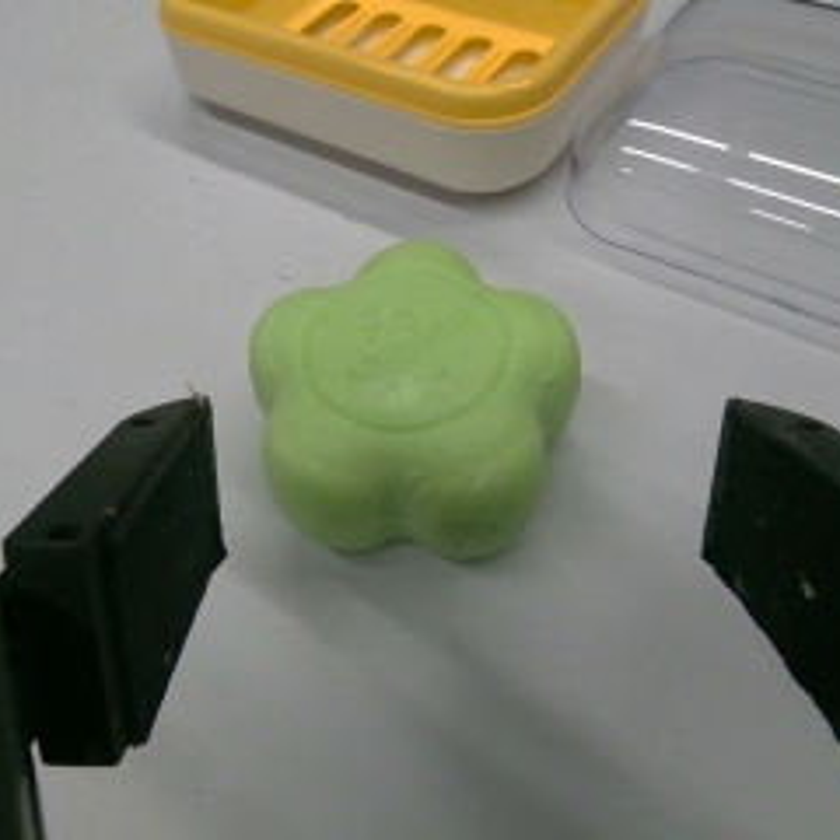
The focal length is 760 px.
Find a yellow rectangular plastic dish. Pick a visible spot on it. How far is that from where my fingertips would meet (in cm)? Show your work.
Where the fingertips would meet: at (458, 464), depth ≈ 11.2 cm
Yellow rectangular plastic dish: at (453, 89), depth ≈ 18.3 cm
Ahead = object depth - fingertip depth = 18.3 - 11.2 = 7.1 cm
Right of the fingertips ≈ 0.5 cm
Down from the fingertips ≈ -8.6 cm
Straight-line distance = √(ahead² + right² + down²) = √(7.1² + 0.5² + (-8.6)²) = 11.2 cm
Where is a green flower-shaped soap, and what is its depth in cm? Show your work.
Pixel: (411, 362)
Opposite edges: (260, 399), (572, 399)
Apparent size = 572 - 260 = 312 px
True size ≈ 5.9 cm
Distance = focal length × true size / apparent size = 760 × 5.9 / 312 = 14.4 cm
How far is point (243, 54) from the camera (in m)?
0.211
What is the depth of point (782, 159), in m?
0.211
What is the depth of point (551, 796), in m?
0.127
